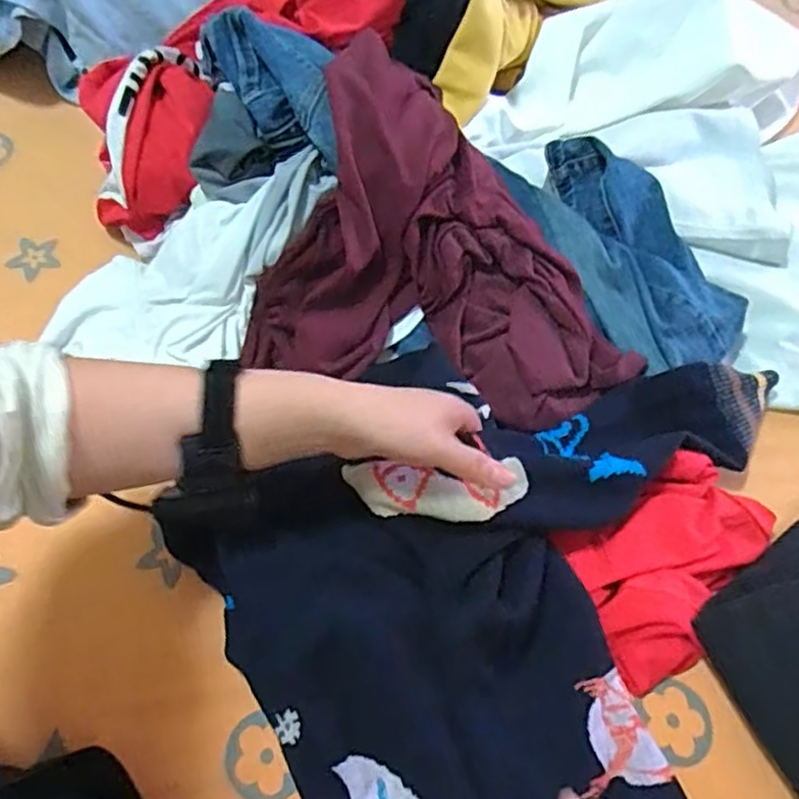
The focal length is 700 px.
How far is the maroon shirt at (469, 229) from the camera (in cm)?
59.2
